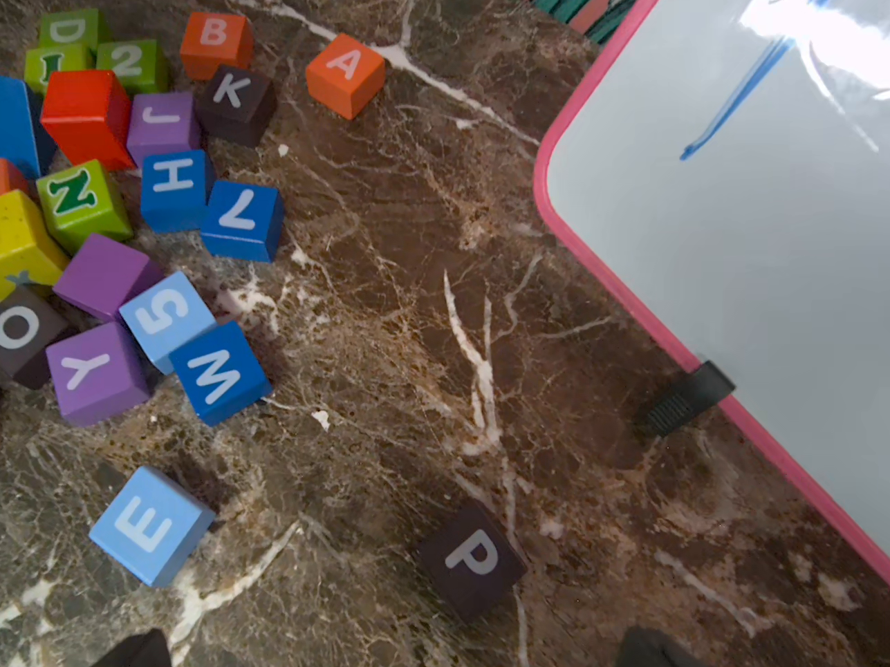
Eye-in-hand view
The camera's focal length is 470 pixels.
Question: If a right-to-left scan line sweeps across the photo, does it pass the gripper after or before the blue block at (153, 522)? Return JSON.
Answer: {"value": "before"}

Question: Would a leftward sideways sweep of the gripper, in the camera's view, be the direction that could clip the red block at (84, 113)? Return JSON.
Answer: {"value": "yes"}

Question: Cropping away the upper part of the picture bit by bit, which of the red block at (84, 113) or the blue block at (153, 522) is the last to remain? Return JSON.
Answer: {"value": "the blue block"}

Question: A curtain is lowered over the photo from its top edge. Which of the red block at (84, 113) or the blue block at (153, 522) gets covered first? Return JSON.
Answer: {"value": "the red block"}

